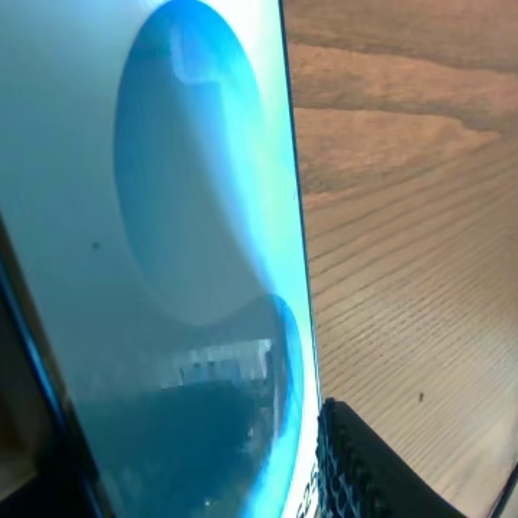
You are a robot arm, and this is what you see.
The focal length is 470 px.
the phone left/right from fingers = 0.019 meters left
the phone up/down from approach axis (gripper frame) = 0.062 meters up
